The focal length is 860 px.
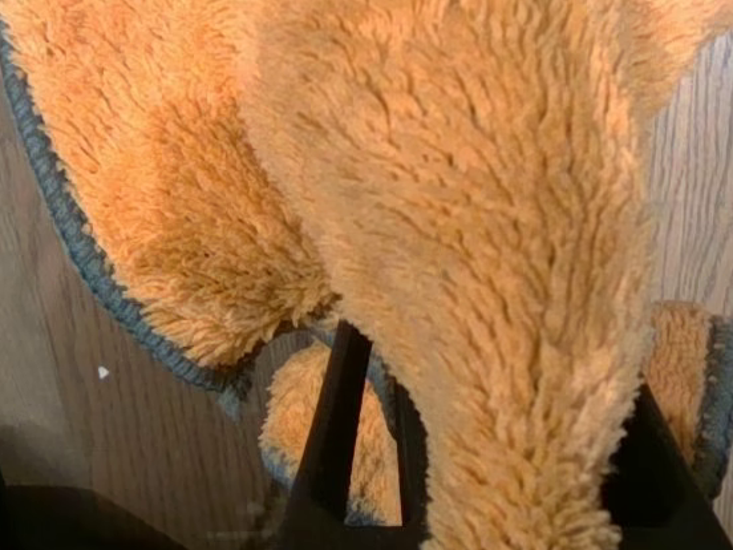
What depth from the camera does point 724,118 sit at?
0.422 meters

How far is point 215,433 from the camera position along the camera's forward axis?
53.0 cm

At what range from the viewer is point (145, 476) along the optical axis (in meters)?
0.548

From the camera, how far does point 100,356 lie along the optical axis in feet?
1.697

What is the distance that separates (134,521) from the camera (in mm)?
564

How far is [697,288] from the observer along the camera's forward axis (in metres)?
0.459

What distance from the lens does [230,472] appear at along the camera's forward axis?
1.770ft
